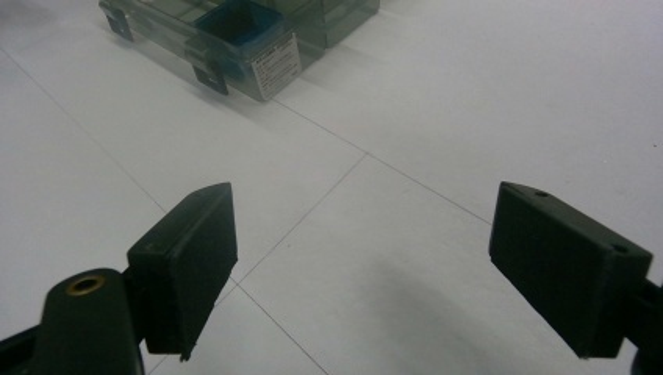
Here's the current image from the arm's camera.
**If I'm looking through this camera, how far away is point (x=604, y=263)?
A: 6.4 cm
B: 4.4 cm**
A: 6.4 cm

**How far away does point (x=222, y=152) sit from the point where this was shot?
A: 6.1 cm
B: 11.1 cm
C: 20.2 cm**
C: 20.2 cm

**At what distance from the camera does point (x=330, y=269) appear?
A: 7.7 cm
B: 15.6 cm**
B: 15.6 cm

**Need depth of point (x=624, y=227) from the camera.
A: 15.3 cm
B: 31.6 cm**
A: 15.3 cm

**Quick one: depth of point (x=455, y=230)?
A: 34.9 cm
B: 75.7 cm
C: 16.1 cm
D: 164.2 cm**
C: 16.1 cm

**Which has the larger depth value, point (x=627, y=91) or point (x=118, y=28)?
A: point (x=118, y=28)
B: point (x=627, y=91)**
A: point (x=118, y=28)

**Quick check: how far is point (x=624, y=227) from point (x=118, y=28)?
A: 9.2 cm
B: 35.7 cm
C: 18.1 cm
D: 70.0 cm**
B: 35.7 cm

